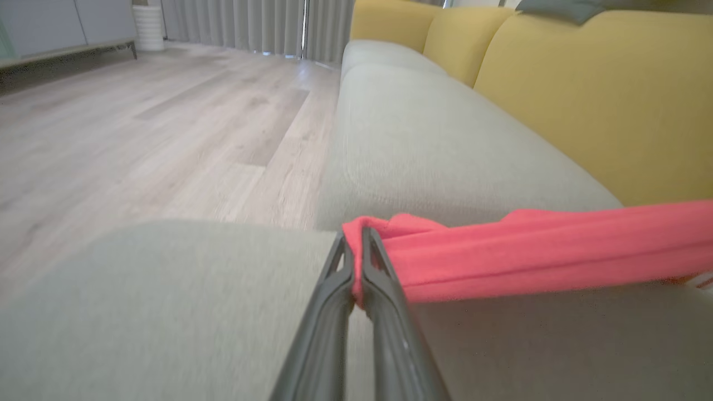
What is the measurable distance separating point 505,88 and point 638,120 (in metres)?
0.57

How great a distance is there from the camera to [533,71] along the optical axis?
871mm

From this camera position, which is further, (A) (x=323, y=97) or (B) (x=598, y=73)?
(A) (x=323, y=97)

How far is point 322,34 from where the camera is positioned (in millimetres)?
3005

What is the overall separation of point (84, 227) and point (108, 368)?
80.5 cm

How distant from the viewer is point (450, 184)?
0.43 meters

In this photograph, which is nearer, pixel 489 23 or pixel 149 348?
pixel 149 348

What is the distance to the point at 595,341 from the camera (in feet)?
0.65

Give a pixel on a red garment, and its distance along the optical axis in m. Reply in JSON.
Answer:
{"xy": [528, 255], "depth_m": 0.104}

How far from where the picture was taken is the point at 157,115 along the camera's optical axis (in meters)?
1.33

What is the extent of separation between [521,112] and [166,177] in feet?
4.05

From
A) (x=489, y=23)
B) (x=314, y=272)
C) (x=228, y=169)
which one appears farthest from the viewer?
(x=489, y=23)

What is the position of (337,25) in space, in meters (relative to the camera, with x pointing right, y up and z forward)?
(-0.207, 2.072, 2.959)

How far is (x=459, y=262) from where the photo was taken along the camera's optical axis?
0.10m

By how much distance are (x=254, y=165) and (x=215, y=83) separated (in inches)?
48.03

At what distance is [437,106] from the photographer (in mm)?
729

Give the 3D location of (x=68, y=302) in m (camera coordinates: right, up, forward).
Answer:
(-0.205, -0.063, 0.182)

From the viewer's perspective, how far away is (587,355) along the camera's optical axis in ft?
0.62
